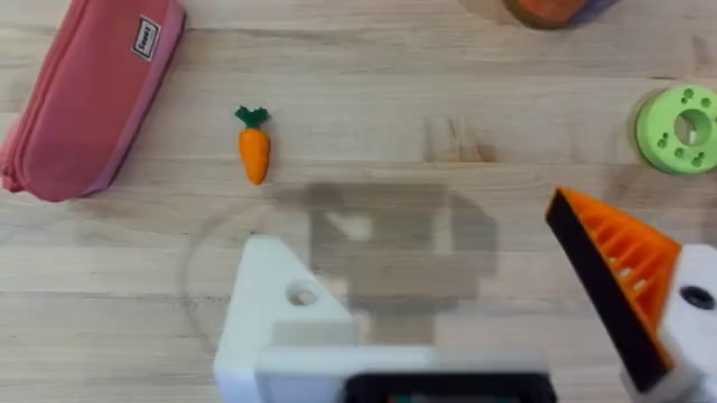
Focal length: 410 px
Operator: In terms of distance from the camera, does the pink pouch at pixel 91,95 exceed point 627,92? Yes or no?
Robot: No
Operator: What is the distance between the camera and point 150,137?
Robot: 0.436 meters
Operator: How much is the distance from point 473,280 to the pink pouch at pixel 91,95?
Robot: 0.409 meters
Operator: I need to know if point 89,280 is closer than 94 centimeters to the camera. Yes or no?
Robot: Yes
